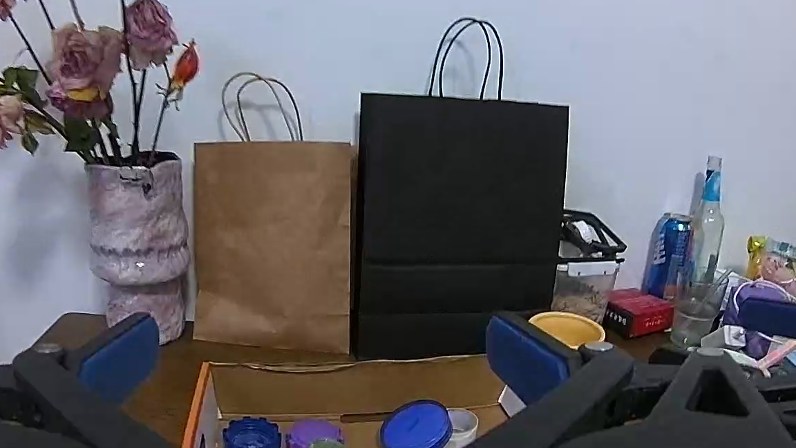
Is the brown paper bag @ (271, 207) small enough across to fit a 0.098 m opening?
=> no
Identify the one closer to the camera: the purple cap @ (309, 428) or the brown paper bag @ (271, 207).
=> The purple cap is nearer.
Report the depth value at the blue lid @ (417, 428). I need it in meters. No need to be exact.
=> About 0.43 m from the camera.
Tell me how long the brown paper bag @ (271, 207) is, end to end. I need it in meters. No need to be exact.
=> It measures roughly 0.35 m.
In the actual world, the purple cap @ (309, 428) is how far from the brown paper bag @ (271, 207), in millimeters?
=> approx 285 mm
